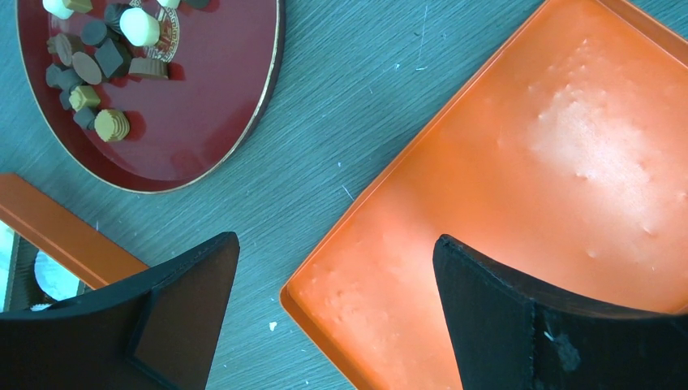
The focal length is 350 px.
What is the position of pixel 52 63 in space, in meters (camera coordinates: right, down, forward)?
(-0.299, -0.141, 0.360)

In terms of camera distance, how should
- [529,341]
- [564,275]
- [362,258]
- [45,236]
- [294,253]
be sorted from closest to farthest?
[529,341]
[564,275]
[362,258]
[294,253]
[45,236]

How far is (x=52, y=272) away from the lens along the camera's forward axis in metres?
0.413

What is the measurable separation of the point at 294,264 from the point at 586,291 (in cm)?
22.8

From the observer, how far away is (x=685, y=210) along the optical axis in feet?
0.712

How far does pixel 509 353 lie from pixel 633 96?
0.219 meters

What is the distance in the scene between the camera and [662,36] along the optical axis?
203mm

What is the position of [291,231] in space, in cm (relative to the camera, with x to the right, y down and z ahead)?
(-4.3, 2.8, 31.5)

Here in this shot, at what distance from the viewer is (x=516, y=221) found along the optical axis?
25.1cm

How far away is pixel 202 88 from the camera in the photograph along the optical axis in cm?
31.8

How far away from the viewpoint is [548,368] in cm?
6.9

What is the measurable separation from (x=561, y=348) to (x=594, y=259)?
8.63 inches

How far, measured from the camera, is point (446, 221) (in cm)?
26.7

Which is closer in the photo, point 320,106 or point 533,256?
point 533,256

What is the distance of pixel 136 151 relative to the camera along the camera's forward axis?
1.172 feet

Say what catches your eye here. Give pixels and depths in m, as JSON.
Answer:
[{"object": "orange lid", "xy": [527, 203], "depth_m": 0.247}]

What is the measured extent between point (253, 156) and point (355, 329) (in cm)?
17.9

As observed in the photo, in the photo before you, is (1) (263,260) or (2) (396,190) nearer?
(2) (396,190)
